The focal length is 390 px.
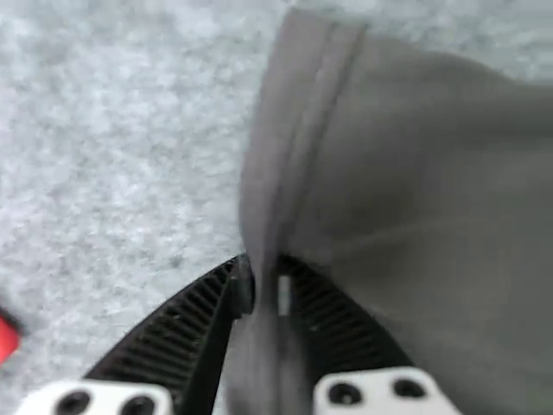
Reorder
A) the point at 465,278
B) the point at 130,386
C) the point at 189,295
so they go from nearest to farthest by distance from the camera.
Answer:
the point at 130,386 → the point at 189,295 → the point at 465,278

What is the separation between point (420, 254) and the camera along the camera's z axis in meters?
0.131

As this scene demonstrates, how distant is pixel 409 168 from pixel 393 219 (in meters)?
0.018

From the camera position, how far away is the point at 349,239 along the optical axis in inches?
5.23

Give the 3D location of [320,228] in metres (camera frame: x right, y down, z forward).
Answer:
(0.018, 0.009, 0.131)

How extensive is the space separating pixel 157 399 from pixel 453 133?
105mm

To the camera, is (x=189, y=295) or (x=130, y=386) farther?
(x=189, y=295)

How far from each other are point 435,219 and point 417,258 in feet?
0.048

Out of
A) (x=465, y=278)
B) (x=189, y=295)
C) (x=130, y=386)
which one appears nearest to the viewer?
(x=130, y=386)

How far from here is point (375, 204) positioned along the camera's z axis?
0.127 metres

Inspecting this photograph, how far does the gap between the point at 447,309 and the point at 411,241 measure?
28 millimetres

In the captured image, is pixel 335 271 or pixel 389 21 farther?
pixel 335 271

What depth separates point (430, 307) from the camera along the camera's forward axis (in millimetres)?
136

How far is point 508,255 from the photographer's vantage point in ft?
0.417

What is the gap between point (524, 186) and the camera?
0.394 feet

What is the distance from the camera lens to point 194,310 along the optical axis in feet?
0.328

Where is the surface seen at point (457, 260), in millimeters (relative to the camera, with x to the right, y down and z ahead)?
(63, 19, 130)

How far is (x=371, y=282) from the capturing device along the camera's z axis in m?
0.136

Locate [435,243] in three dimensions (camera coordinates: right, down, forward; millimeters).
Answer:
(56, 14, 130)

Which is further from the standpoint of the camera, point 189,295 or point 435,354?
point 435,354

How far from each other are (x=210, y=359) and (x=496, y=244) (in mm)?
96

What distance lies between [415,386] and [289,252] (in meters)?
0.064

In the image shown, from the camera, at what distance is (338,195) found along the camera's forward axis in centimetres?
12.6
